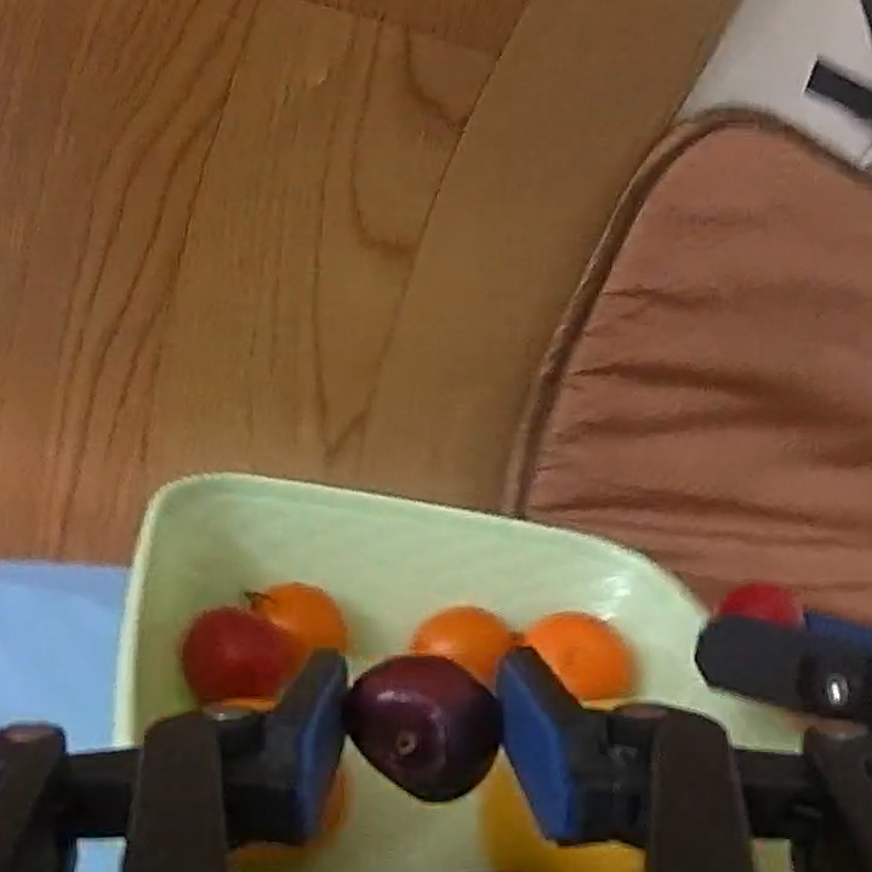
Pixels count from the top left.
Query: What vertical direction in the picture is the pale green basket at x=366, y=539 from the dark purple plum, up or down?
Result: Up
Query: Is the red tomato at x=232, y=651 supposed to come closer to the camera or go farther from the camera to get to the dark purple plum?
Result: Closer
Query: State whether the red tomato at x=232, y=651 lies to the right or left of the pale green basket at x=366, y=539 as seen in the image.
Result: Left
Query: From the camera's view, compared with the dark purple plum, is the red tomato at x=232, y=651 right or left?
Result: Left
